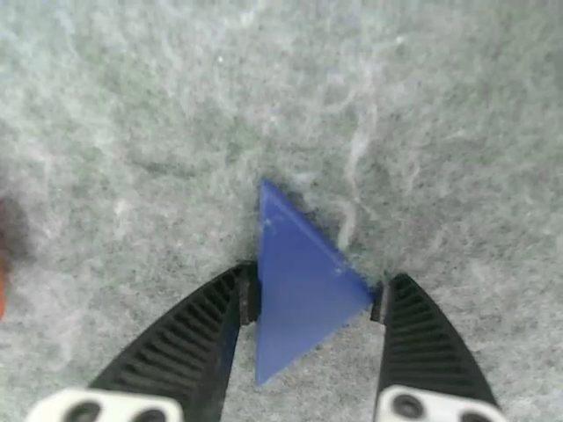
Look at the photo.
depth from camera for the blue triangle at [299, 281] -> 11.2 cm.
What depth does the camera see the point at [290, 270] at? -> 11.0 cm.
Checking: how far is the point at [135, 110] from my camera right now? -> 10.1 cm.
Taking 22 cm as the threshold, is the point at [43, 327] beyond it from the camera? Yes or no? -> No.
